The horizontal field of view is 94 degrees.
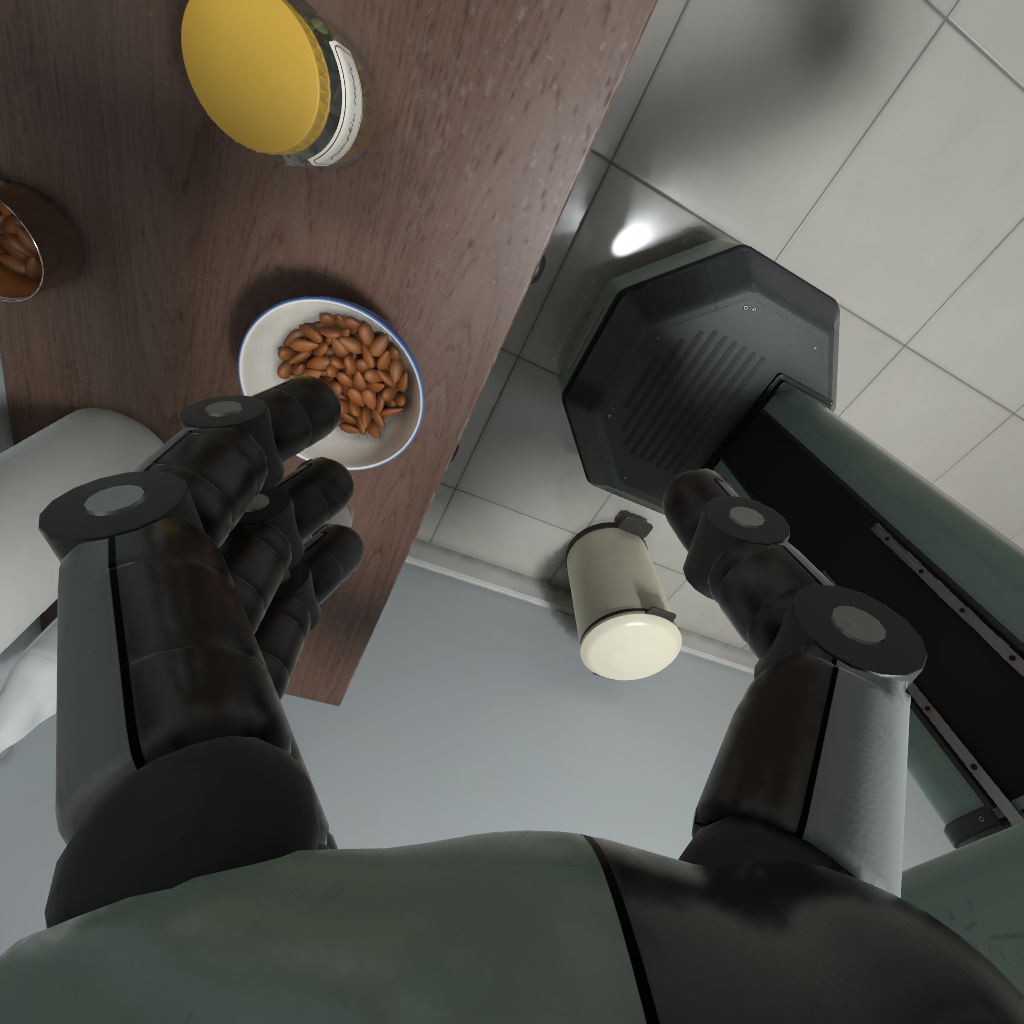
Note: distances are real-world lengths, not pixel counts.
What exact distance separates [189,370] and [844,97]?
115.4 centimetres

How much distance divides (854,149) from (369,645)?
139.7 centimetres

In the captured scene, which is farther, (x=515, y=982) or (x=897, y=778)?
(x=897, y=778)

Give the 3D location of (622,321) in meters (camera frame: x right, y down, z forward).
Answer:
(0.200, -0.345, 0.860)

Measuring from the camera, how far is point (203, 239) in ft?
1.27

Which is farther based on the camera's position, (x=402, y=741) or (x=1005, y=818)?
(x=402, y=741)

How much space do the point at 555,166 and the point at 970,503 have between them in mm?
1658

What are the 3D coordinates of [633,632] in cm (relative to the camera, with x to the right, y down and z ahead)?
(28.3, 28.1, 110.5)

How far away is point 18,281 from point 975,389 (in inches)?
68.47

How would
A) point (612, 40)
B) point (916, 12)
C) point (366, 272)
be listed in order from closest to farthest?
point (612, 40), point (366, 272), point (916, 12)

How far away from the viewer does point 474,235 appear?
389mm

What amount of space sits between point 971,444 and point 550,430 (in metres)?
1.12

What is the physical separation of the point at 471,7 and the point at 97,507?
41.5 centimetres

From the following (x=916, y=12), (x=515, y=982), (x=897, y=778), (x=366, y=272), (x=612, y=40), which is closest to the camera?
(x=515, y=982)

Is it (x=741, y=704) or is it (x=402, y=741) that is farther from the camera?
(x=402, y=741)

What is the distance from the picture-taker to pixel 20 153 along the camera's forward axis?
35.4 cm

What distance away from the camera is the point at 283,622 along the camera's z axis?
11.3 centimetres

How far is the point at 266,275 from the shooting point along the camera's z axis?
0.40m

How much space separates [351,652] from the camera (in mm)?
695

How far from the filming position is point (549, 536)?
4.659 ft

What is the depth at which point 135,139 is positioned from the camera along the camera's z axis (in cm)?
35.0

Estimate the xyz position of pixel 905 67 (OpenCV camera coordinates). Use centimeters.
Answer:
(68.4, -77.2, 82.4)

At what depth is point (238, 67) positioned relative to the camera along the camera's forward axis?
0.24 meters
